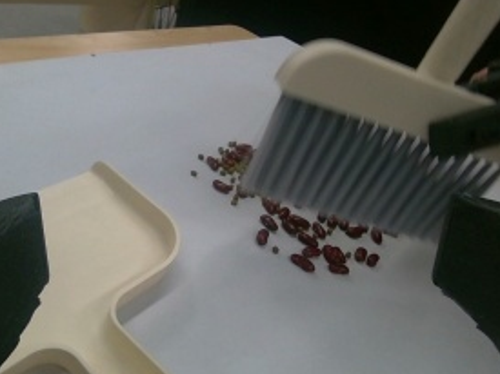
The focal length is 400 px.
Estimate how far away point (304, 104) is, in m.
0.214
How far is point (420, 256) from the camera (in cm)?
31.5
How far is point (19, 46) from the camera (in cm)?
45.6
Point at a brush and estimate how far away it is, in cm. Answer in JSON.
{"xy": [344, 162], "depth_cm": 23.3}
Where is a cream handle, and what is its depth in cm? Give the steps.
Location: (482, 4)
Edge pixels: (451, 13), (485, 37)
Size in the image = sqrt((485 - 451)^2 + (37 - 13)^2) = 42 px
Actual size ≈ 2.0 cm
Distance from the camera = focal length * actual size / size in the image = 400 * 2.0 / 42 = 19.0 cm
